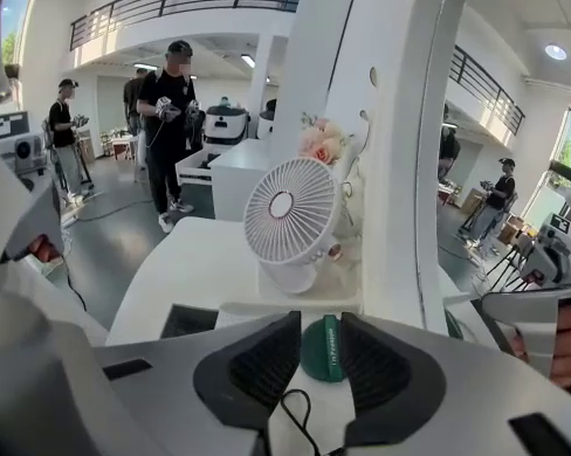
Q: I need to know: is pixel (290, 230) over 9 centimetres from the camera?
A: yes
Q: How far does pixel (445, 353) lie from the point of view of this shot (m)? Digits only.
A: 0.04
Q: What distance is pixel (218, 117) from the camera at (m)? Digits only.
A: 2.10
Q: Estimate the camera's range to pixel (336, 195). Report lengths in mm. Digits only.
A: 186
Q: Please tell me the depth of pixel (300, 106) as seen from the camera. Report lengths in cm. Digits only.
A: 82
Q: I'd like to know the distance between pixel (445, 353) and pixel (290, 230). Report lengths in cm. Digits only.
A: 18
